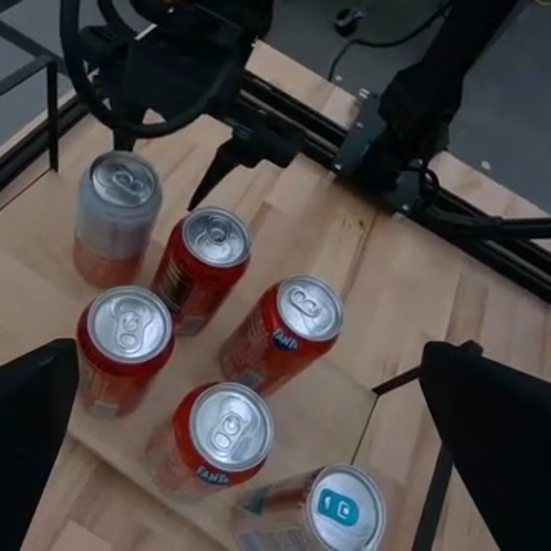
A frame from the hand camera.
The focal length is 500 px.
What does the silver lid at [130, 322] measure across?
Around 5.0 centimetres across.
Which is further off, the canned beverage at [120, 196] or the silver lid at [130, 322]?
The canned beverage lies farther out.
